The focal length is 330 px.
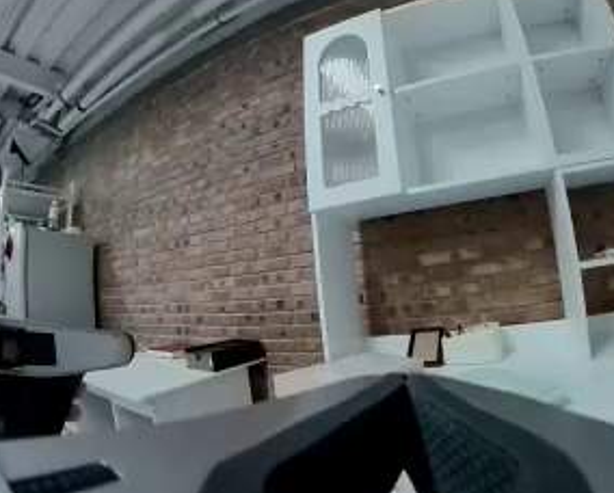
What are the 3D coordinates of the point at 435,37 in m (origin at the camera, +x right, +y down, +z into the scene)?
(0.426, -0.759, 0.973)

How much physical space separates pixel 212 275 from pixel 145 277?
0.638 m

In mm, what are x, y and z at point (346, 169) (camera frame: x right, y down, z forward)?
(111, -225, 940)

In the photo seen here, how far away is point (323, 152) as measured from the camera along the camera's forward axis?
98.8cm

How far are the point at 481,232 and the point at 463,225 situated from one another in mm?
65

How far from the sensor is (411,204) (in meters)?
0.962

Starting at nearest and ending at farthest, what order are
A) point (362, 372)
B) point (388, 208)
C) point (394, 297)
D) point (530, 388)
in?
1. point (530, 388)
2. point (362, 372)
3. point (388, 208)
4. point (394, 297)

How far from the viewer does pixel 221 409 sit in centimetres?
124.2

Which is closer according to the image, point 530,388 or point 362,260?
point 530,388

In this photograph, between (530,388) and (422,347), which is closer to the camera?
(530,388)

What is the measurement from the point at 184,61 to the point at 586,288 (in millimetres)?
2551

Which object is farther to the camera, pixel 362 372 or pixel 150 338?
pixel 150 338

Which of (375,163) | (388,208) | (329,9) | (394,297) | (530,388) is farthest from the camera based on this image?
(329,9)

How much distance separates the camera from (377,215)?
1.100 m

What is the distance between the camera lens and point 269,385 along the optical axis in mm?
1472

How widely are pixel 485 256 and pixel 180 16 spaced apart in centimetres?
202.7

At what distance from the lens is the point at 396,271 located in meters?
1.159

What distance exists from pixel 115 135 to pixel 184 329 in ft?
5.570

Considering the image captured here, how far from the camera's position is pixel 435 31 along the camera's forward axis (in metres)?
0.945

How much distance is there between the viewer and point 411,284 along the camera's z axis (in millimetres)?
1124

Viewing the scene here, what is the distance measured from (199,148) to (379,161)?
4.244 feet

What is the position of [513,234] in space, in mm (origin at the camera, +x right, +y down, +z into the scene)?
(671, -30, 927)

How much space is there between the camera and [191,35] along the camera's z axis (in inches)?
69.86
